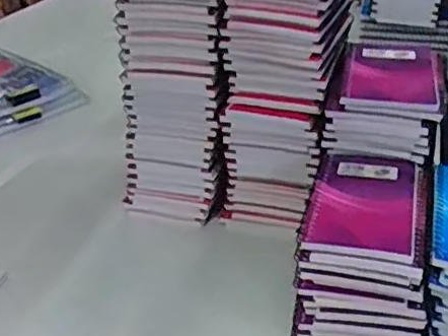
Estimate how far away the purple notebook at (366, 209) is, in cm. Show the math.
Edge pixels: (304, 218), (417, 217)
Real size ~ 9.0 cm
Size in pixels = sqrt((417 - 304)**2 + (218 - 217)**2) = 113 px
Focal length ~ 630 px
Distance from the camera = focal length * real size / size in pixels = 630 * 9.0 / 113 = 50.2 cm
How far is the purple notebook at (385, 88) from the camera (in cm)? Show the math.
Edge pixels: (341, 84), (444, 84)
Real size ~ 9.4 cm
Size in pixels = 444 - 341 = 103 px
Distance from the camera = focal length * real size / size in pixels = 630 * 9.4 / 103 = 57.5 cm
